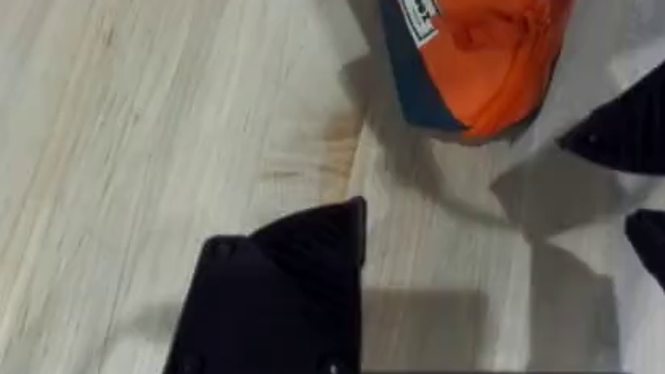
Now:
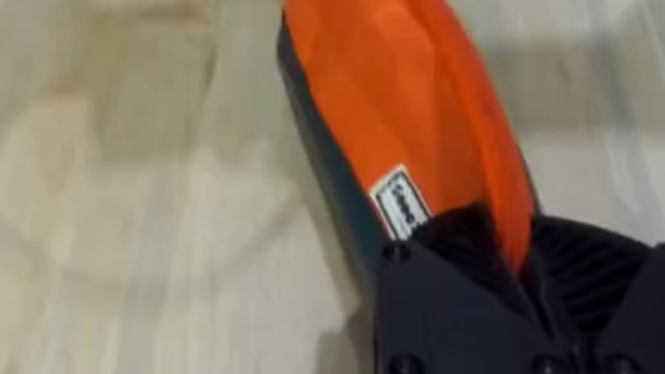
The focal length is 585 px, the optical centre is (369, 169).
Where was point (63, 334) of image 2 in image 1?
[144, 20]
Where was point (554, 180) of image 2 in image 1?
out of view
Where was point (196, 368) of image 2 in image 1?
[240, 64]
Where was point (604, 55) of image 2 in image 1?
out of view
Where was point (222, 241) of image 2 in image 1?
out of view
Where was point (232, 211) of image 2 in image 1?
out of view
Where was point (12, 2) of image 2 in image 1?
out of view
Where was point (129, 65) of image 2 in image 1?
out of view
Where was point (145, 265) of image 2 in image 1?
out of view
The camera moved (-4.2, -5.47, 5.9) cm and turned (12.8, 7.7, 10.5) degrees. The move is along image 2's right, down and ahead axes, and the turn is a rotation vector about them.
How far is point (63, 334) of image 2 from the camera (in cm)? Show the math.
In image 1: (144, 20)
Lens distortion: small
Without the rotation = (144, 20) rotated by (-12.8, -7.7, -10.5) degrees = (42, 200)
Disparity in y = 200 - 334 = -134 px
Pixels from centre = 200 - 169 = 31 px
Depth = (focal length * move down - pixels from centre * move ahead) / disparity = (585 * (-5.47) - 31 * 5.9) / (-134) = (-3199.95 - 182.9) / (-134) = -3382.85 / (-134) = 25.2 cm
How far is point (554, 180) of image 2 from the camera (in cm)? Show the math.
In image 1: out of view, so can't triangulate
Estimated depth ~ 31.9 cm
